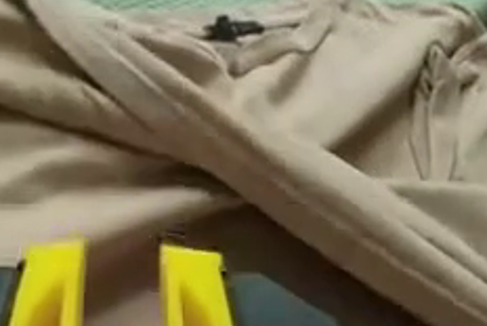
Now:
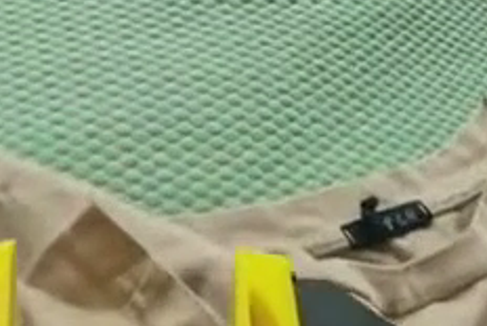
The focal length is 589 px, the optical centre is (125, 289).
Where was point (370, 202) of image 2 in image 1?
[223, 18]
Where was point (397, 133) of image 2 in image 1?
out of view
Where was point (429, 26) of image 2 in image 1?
out of view
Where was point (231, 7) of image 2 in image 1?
out of view
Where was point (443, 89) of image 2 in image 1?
out of view
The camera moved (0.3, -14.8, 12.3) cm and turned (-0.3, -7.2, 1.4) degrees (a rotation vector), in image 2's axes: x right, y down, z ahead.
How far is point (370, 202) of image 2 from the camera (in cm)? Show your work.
Same point in image 1: (223, 18)
Lens distortion: too large to triangulate
Depth: about 23.4 cm
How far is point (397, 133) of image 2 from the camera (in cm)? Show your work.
Same point in image 1: out of view, so can't triangulate
Depth: about 25.4 cm
